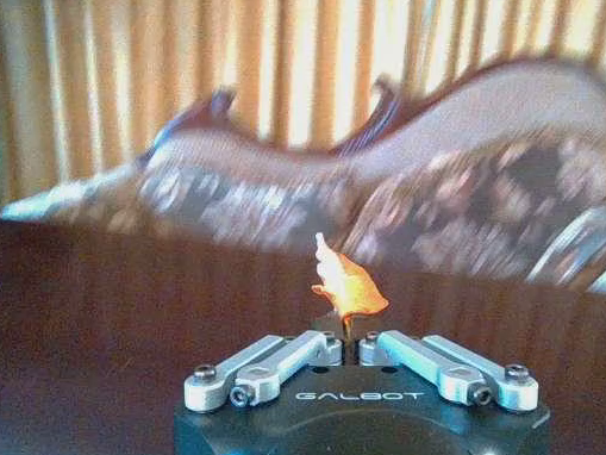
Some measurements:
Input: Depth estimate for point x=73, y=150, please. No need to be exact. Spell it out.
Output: Two hundred thirty-nine centimetres
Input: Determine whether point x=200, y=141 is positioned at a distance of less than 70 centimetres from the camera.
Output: No
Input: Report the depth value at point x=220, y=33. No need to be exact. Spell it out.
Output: Two hundred nine centimetres
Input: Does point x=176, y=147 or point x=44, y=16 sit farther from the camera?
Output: Point x=44, y=16
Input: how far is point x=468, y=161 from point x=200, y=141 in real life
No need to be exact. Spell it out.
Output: Ninety-two centimetres
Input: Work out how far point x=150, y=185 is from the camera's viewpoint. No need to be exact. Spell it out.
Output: One hundred fifty centimetres
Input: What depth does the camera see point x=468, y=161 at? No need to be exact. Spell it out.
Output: One hundred thirty-two centimetres
